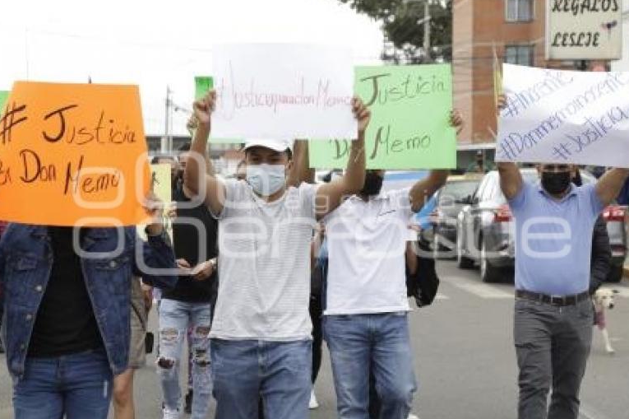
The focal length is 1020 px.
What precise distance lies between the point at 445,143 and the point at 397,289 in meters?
0.83

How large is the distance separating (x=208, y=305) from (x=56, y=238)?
8.40ft

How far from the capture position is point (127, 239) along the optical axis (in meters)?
4.30

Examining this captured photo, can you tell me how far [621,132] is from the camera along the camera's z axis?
5732 mm

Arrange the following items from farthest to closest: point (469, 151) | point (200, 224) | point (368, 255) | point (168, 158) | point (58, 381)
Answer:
1. point (469, 151)
2. point (168, 158)
3. point (200, 224)
4. point (368, 255)
5. point (58, 381)

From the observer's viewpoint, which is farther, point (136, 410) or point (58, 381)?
point (136, 410)

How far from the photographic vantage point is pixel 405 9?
58.1 metres

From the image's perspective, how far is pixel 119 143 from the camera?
418cm

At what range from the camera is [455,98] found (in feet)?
199

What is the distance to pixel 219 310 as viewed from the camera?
4499 millimetres

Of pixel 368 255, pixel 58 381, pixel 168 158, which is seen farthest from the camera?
pixel 168 158

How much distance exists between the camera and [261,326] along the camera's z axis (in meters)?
4.43

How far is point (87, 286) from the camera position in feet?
13.4

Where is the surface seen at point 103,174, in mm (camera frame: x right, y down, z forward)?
(-856, -140, 4133)

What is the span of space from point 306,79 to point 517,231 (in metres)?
1.88

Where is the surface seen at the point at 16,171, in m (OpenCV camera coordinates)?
(-1.18, -0.15, 4.05)

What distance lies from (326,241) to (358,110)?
1.79 metres

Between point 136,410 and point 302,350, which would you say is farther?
point 136,410

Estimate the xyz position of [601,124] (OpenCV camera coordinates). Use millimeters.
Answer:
(1602, -473, 5723)

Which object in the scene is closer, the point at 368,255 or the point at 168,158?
the point at 368,255

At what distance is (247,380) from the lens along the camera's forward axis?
14.6 feet

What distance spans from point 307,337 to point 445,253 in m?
16.1

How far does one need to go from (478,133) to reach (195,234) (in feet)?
163
